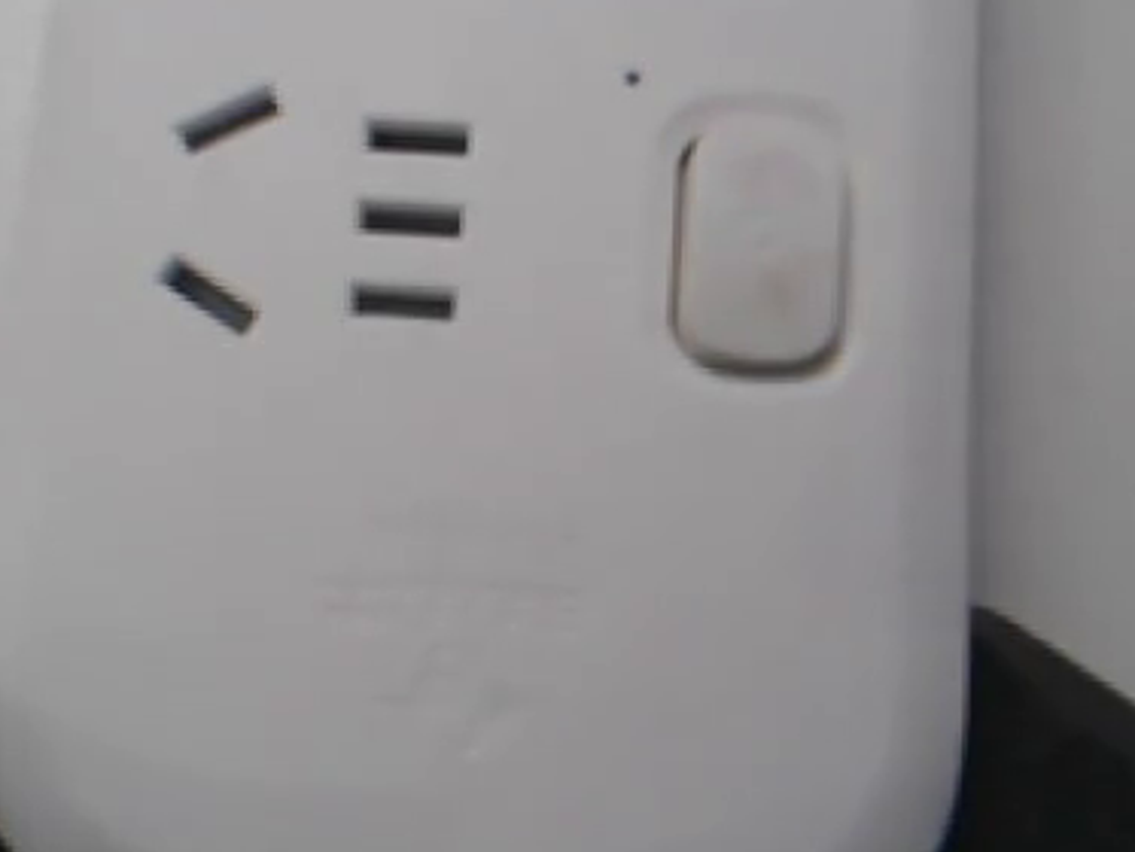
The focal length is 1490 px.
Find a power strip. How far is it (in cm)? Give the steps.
Pixel: (470, 576)
Opposite edges: (9, 329), (964, 344)
Apparent size = √((964 − 9)² + (344 − 329)²) = 955 px
Actual size ≈ 6.8 cm
Distance = focal length × actual size / apparent size = 1490 × 6.8 / 955 = 10.6 cm
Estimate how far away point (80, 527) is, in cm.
10.3
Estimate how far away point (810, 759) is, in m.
0.098
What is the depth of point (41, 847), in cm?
10.1
